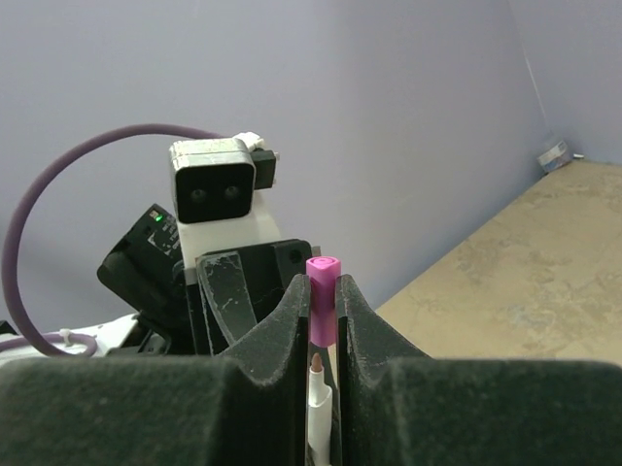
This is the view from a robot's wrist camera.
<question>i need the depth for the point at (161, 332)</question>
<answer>It's 317 mm away.</answer>
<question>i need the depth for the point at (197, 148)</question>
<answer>It's 220 mm away.</answer>
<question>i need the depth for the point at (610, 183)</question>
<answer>It's 680 mm away.</answer>
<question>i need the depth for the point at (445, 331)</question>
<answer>It's 623 mm away.</answer>
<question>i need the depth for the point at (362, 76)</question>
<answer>It's 694 mm away.</answer>
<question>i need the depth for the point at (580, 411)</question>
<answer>It's 31 mm away.</answer>
